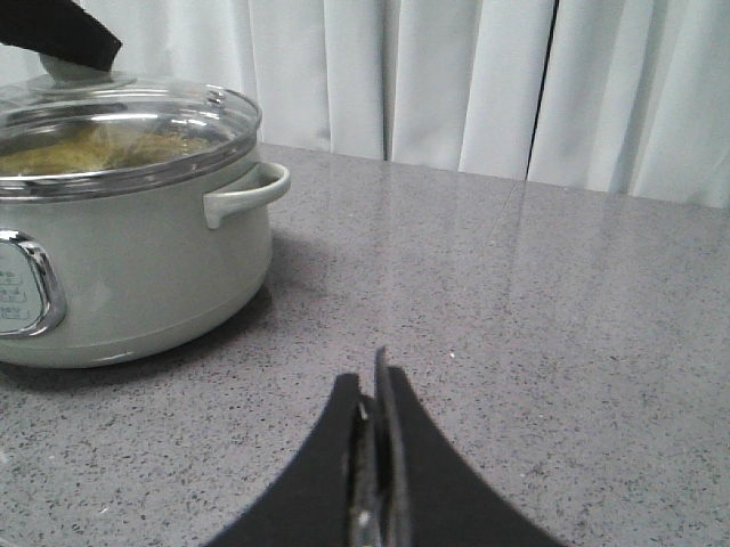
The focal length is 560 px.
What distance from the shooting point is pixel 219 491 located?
0.308 metres

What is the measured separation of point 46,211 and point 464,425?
278 millimetres

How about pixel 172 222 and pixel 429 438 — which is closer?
pixel 429 438

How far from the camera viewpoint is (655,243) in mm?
601

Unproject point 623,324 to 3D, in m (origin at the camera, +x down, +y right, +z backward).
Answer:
(0.052, 0.214, -0.462)

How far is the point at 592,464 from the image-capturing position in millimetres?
332

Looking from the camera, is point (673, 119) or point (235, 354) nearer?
point (235, 354)

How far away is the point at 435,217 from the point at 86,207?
1.329 feet

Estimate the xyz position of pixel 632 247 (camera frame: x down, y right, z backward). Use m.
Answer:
(-0.013, 0.281, -0.588)

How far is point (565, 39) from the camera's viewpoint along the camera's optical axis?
666 mm

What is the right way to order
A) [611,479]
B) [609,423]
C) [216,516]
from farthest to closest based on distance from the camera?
[609,423] > [611,479] > [216,516]

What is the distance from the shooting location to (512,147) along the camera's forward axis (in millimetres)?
747

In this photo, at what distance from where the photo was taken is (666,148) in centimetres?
68.0

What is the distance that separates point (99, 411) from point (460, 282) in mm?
310

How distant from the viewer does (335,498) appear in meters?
0.071

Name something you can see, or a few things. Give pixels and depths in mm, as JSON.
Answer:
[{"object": "pot", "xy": [138, 262], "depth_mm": 349}]

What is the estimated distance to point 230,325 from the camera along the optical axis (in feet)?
1.462

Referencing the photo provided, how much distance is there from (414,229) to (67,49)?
0.366m
